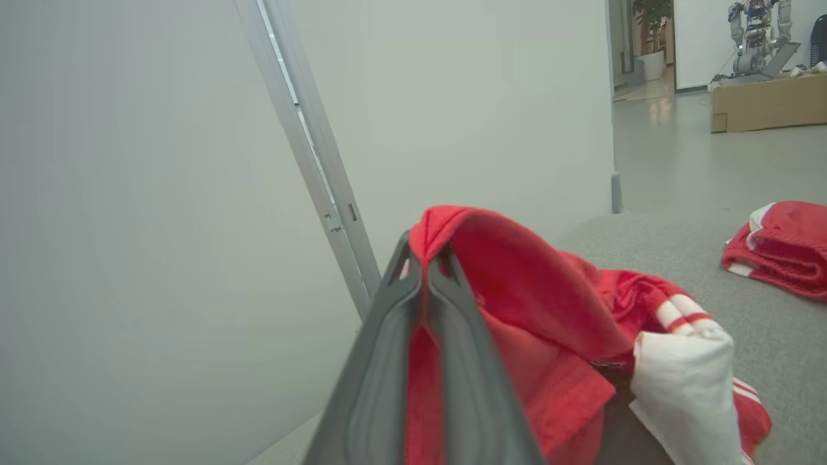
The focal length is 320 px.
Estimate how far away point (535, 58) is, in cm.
81.7
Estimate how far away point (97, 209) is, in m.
0.408
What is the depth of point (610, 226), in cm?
55.3
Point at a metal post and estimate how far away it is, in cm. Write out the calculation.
Position in the image: (311, 154)
Endpoints: (296, 161), (337, 147)
Size in the image = √((337 − 296)² + (161 − 147)²) = 43 px
Real size ≈ 7.4 cm
Depth = focal length × real size / size in the image = 320 × 7.4 / 43 = 55.1 cm
